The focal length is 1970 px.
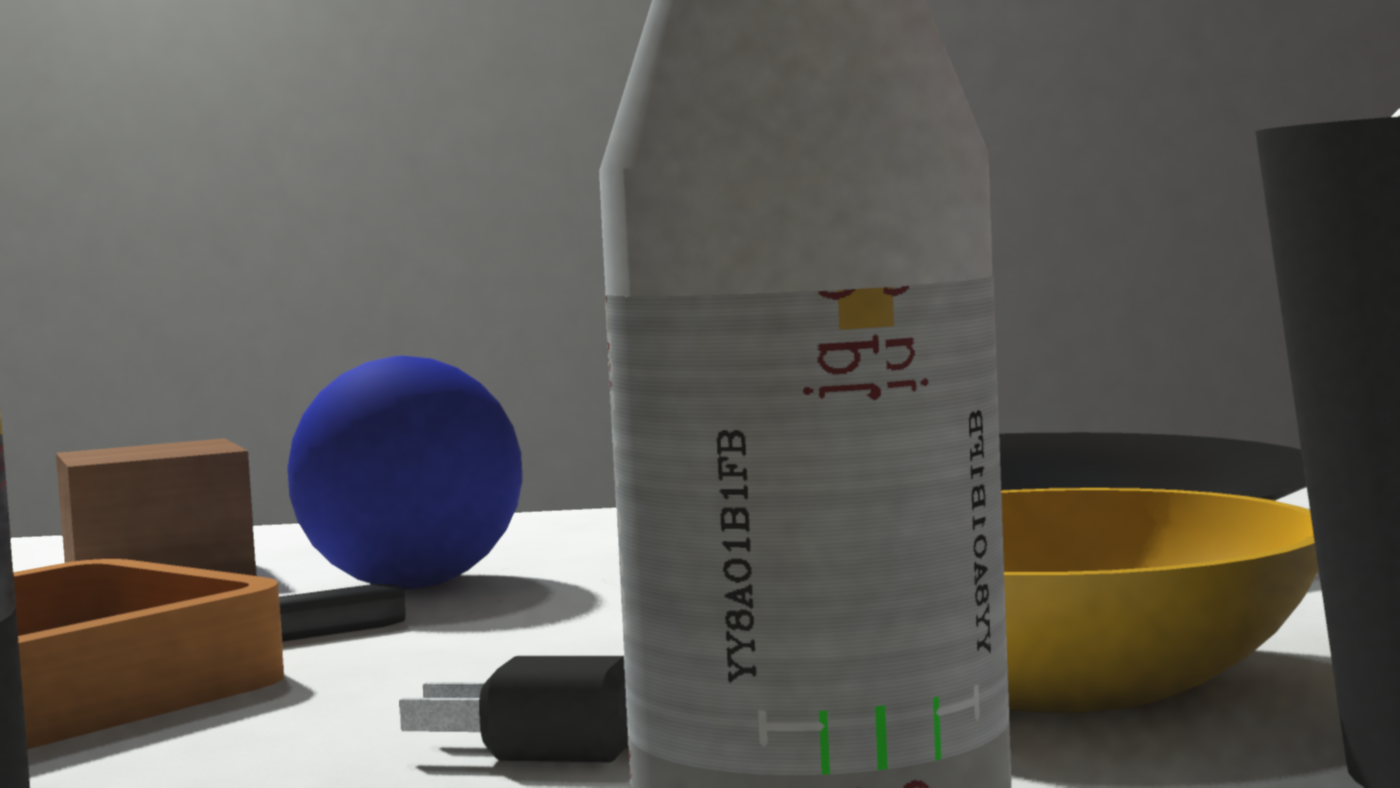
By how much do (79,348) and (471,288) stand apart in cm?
64.5

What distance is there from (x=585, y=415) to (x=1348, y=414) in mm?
3078

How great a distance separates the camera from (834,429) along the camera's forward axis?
22.7 centimetres

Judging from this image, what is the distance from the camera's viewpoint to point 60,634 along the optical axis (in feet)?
1.34

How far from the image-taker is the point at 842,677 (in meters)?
0.23

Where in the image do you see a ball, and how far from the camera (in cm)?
(404, 472), 53.1 cm

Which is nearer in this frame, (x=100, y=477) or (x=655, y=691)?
(x=655, y=691)

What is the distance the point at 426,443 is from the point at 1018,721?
207 millimetres

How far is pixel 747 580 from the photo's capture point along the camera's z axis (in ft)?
0.75

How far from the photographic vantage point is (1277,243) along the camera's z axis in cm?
33.2

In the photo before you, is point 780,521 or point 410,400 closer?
point 780,521

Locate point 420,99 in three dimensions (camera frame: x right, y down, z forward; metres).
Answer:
(-0.467, -0.492, 3.283)

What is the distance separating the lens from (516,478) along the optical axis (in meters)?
0.56

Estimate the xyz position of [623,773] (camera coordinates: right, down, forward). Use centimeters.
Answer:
(-1.4, 7.0, 36.5)

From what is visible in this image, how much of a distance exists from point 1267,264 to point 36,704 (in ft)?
11.29

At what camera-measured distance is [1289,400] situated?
143.78 inches

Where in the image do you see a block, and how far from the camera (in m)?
(159,505), 0.583 m

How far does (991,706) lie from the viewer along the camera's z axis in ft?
0.79
